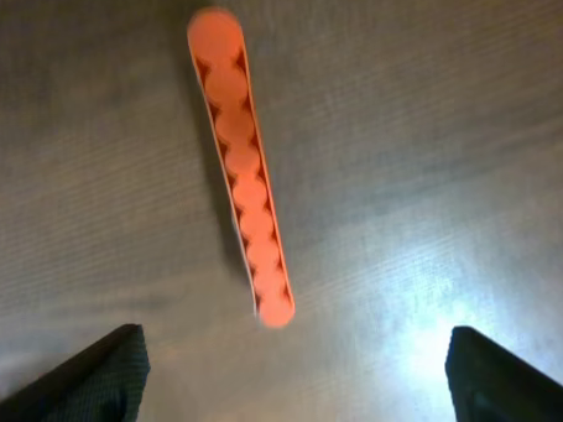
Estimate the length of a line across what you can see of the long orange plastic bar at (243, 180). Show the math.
Physical span ≈ 12.5 cm
Opposite edges: (209, 8), (273, 325)
Apparent span = √((273 - 209)² + (325 - 8)²) = 323 px
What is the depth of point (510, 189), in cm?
19.0
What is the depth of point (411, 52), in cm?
17.0
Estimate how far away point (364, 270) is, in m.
0.19
